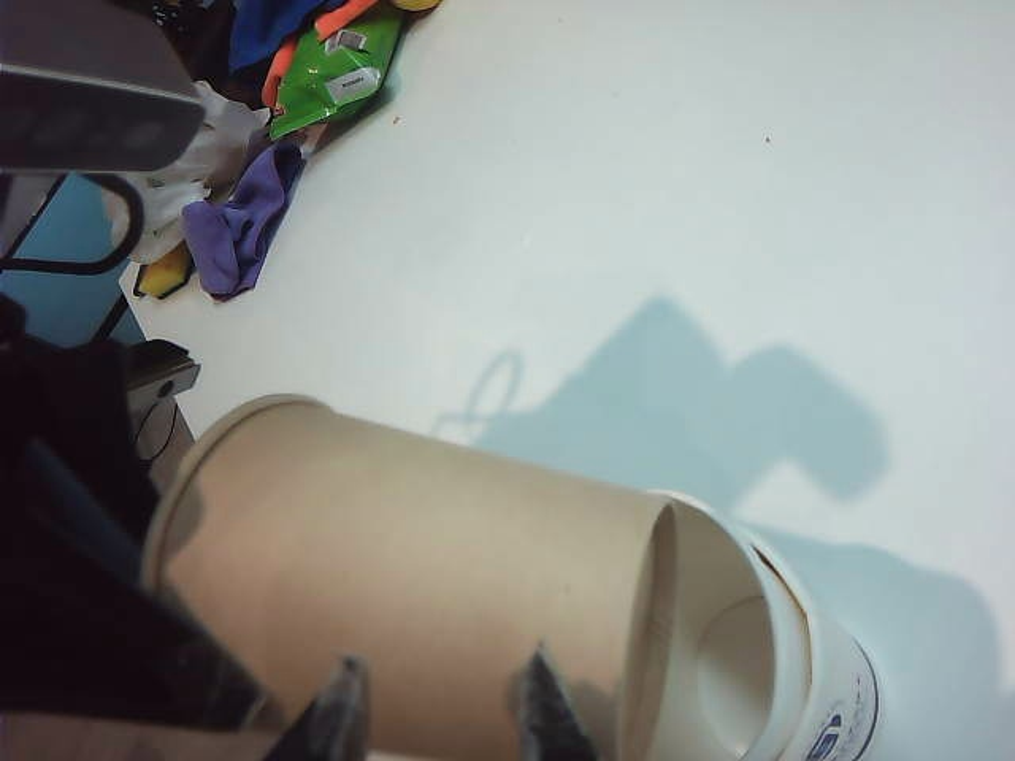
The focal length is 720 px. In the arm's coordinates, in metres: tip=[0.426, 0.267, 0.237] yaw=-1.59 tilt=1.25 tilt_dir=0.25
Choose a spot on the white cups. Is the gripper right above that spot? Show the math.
White cups: at (793, 666)
Where the gripper would land: (588, 702)
Offset right in the picture ≈ 0.012 m
Offset up in the picture ≈ 0.017 m
Picture right, in the arm's axes = (cos(yaw), sin(yaw)) = (cos(-1.59), sin(-1.59)) = (-0.019, -1.000)
Picture up, in the arm's axes = (-sin(yaw), cos(yaw)) = (1.000, -0.019)
Move = offset right · picture right + offset up · picture up = 0.012 · (-0.019, -1.000) + 0.017 · (1.000, -0.019) = (0.017, -0.012) m
Goal = tip + move = (0.426, 0.267) + (0.017, -0.012) = (0.443, 0.255) m
Length of the move = √(0.017² + (-0.012)²) = 0.021 m
Lined up (within 0.02 m)? 0.021 ≥ 0.02, so no
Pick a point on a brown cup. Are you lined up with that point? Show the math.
Brown cup: at (414, 562)
Where the gripper would land: (588, 702)
Offset right in the picture ≈ -0.024 m
Offset up in the picture ≈ 0.023 m
Picture right, in the arm's axes = (cos(yaw), sin(yaw)) = (cos(-1.59), sin(-1.59)) = (-0.019, -1.000)
Picture up, in the arm's axes = (-sin(yaw), cos(yaw)) = (1.000, -0.019)
Move = offset right · picture right + offset up · picture up = -0.024 · (-0.019, -1.000) + 0.023 · (1.000, -0.019) = (0.023, 0.024) m
Goal = tip + move = (0.426, 0.267) + (0.023, 0.024) = (0.449, 0.291) m
Length of the move = √(0.023² + 0.024²) = 0.033 m
Lined up (within 0.02 m)? 0.033 ≥ 0.02, so no
